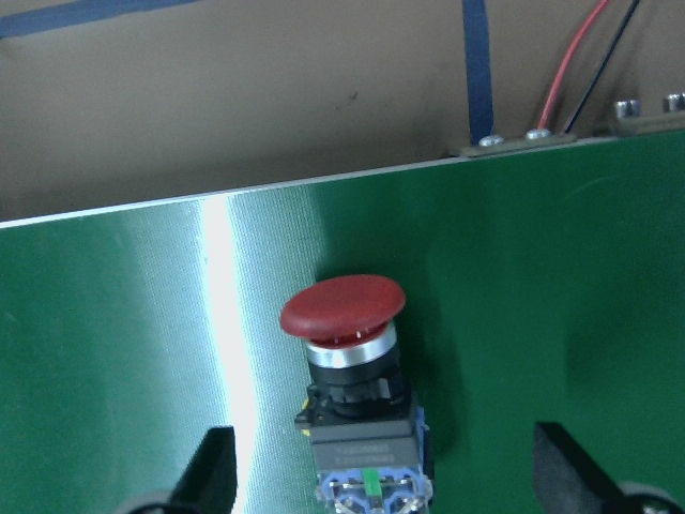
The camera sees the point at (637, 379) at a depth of 166 millimetres.
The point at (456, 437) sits 180 millimetres from the camera.
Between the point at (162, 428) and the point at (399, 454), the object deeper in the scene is the point at (162, 428).
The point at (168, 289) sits 185 millimetres from the camera.
